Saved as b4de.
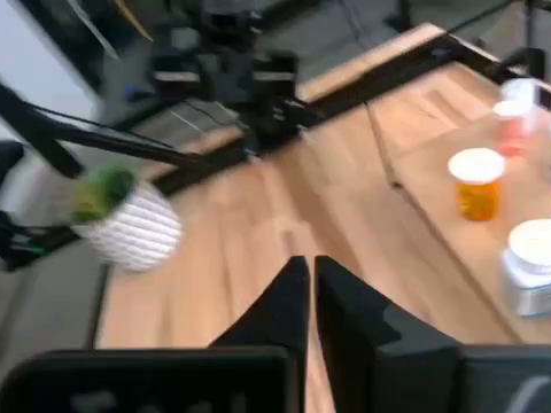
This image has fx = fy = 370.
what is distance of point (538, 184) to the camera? The picture puts point (538, 184) at a depth of 38.2 centimetres.
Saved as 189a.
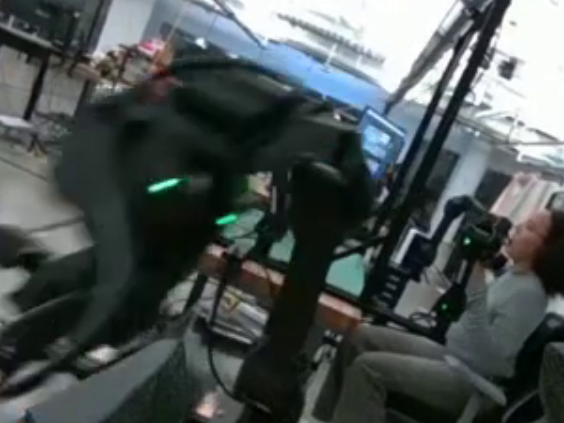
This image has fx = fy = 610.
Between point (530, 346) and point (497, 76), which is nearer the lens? In the comparison between point (497, 76) and point (530, 346), the closer to the camera is point (530, 346).
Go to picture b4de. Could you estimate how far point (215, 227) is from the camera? Point (215, 227) has a depth from the camera of 62.0 centimetres.
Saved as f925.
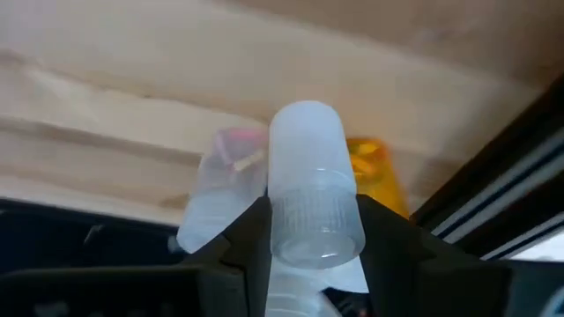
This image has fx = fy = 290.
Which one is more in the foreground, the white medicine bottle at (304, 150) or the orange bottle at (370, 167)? Of the orange bottle at (370, 167) and the white medicine bottle at (304, 150), the one nearer the lens is the white medicine bottle.
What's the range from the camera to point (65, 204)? Looking through the camera, point (65, 204) is about 21.7 centimetres away.
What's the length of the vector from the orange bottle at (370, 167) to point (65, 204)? The orange bottle at (370, 167) and point (65, 204) sit about 22.6 centimetres from each other.
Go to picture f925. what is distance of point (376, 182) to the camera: The range from the camera to point (376, 182) is 14.6 centimetres.
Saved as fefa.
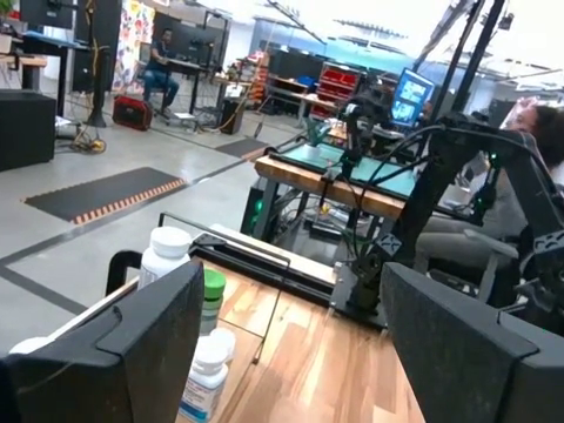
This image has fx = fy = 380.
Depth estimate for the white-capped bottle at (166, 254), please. The white-capped bottle at (166, 254) sits 48.6 centimetres from the camera.
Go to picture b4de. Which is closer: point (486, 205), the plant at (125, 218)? Between point (486, 205) and the plant at (125, 218), the one closer to the camera is point (486, 205).
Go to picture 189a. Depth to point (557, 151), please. The range from the camera to point (557, 151) is 460.3 centimetres.
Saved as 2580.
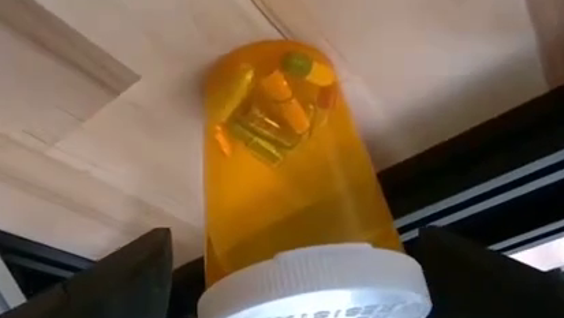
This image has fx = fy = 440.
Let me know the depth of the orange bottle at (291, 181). The orange bottle at (291, 181) lies at roughly 9.0 centimetres from the camera.
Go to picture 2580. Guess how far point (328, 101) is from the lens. The distance between the lens and point (328, 101) is 10.5 centimetres.
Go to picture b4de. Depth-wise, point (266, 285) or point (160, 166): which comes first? Of point (266, 285) and point (160, 166), nearest the camera position is point (266, 285).
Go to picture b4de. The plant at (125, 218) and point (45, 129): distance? As the crow flies, the plant at (125, 218) to point (45, 129) is 22.3 centimetres.
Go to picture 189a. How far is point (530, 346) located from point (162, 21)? The straight-line distance between point (530, 346) and point (162, 21) is 443.7 centimetres.
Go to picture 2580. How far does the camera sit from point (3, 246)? From the lens, point (3, 246) is about 16.1 centimetres away.
